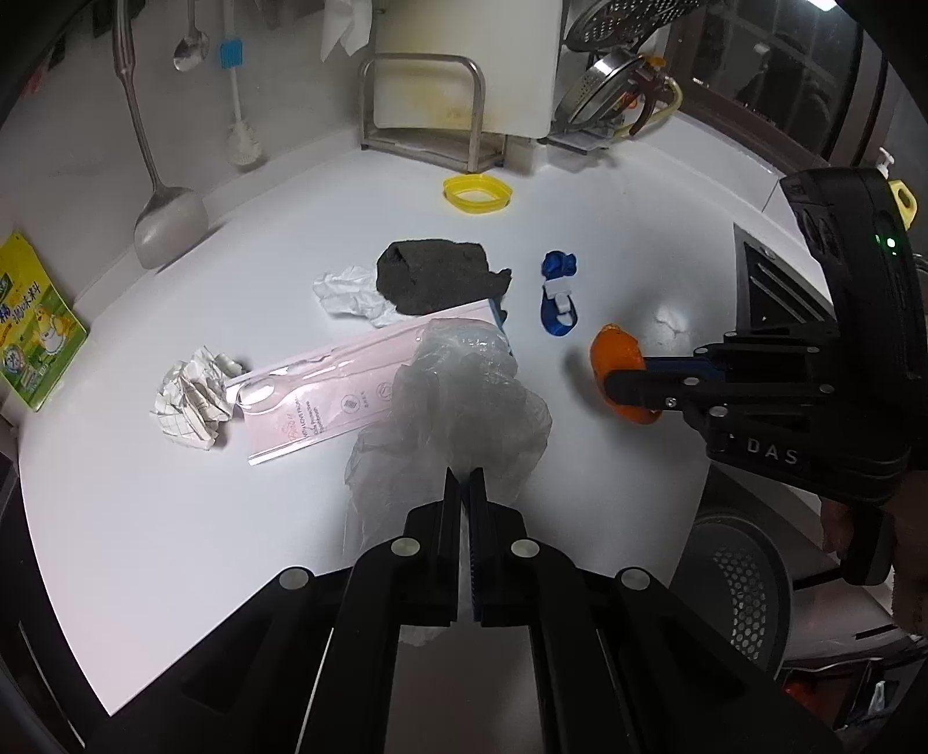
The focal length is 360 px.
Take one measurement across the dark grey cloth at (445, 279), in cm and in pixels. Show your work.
Real size ≈ 9.9 cm
Opposite edges: (375, 271), (508, 287)
Size in the image = sqrt((508 - 375)^2 + (287 - 271)^2) = 134 px
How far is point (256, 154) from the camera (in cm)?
32.6
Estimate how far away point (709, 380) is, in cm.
12.3
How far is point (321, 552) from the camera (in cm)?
16.8
